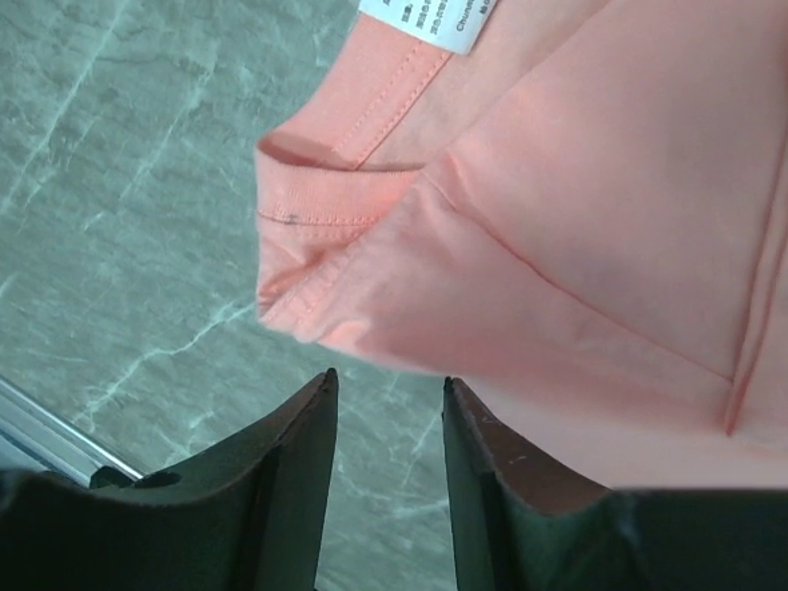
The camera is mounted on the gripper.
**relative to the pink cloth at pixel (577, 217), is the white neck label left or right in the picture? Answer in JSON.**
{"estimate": "left"}

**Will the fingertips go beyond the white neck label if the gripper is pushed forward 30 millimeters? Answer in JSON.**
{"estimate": false}

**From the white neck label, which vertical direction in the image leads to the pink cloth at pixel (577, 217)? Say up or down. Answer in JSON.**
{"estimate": "down"}

